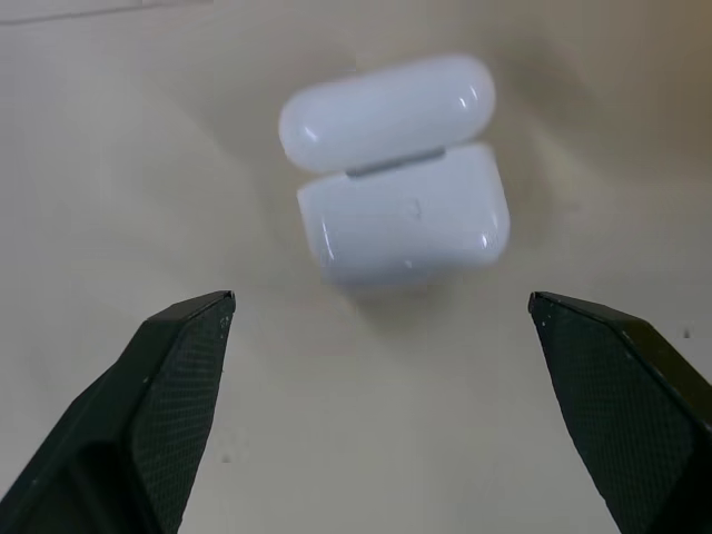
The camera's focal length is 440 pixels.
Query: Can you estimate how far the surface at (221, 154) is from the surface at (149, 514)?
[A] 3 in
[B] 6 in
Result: [A] 3 in
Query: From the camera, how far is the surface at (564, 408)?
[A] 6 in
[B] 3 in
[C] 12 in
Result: [B] 3 in
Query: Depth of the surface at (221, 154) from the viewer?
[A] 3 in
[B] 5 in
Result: [B] 5 in
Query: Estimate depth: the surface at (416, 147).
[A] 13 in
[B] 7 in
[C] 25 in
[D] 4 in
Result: [D] 4 in
